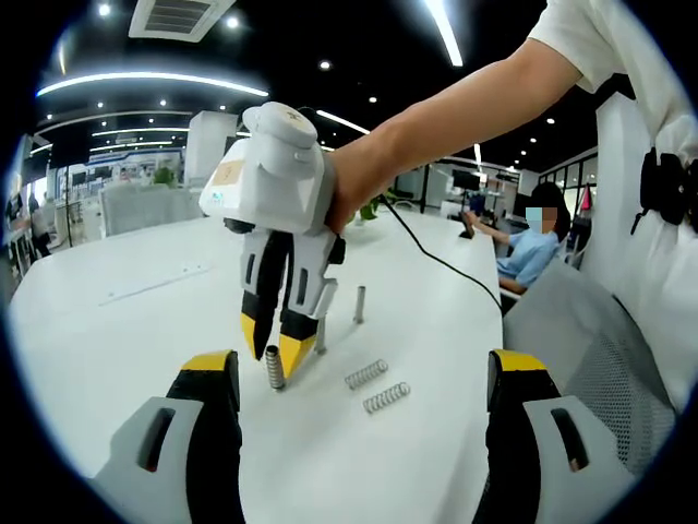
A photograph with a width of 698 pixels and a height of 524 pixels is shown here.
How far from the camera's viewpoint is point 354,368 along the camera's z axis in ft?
0.836

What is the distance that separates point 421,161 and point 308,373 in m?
0.251

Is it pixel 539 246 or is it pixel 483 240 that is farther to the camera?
pixel 483 240

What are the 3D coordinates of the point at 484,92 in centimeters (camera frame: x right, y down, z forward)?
(11.1, -14.3, 14.2)

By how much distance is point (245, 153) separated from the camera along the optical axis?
0.108 m

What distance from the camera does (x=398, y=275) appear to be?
1.791ft

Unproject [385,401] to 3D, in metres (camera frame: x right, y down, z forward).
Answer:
(0.029, 0.155, 0.208)

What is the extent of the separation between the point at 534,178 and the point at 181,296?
7.032 m

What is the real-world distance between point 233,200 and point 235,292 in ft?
1.081

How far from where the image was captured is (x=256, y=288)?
0.180 metres

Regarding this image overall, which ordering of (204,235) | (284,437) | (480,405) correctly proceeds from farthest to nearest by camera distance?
(204,235), (480,405), (284,437)

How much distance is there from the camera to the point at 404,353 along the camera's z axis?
28.9 cm

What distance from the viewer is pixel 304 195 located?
5.16 inches

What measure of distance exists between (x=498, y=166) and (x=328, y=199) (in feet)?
22.114

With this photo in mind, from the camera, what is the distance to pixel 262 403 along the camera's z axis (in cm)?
18.2

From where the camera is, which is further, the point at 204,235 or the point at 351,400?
the point at 204,235

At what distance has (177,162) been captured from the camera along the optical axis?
163.65 inches
